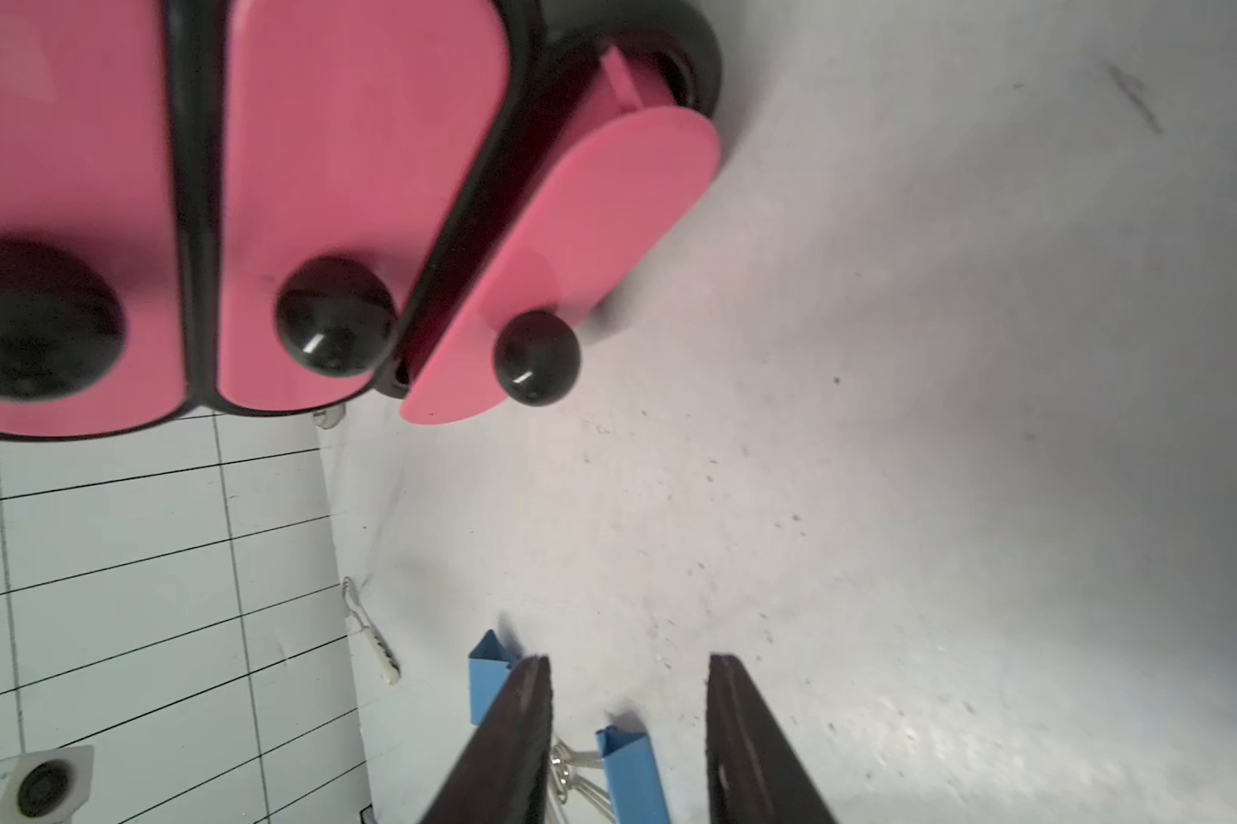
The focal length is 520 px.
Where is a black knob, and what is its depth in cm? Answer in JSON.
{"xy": [15, 318], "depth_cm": 9.4}
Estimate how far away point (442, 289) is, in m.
0.16
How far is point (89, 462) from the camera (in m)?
0.52
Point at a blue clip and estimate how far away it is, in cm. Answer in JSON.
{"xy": [633, 782], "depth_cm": 20.1}
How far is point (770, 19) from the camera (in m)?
0.14
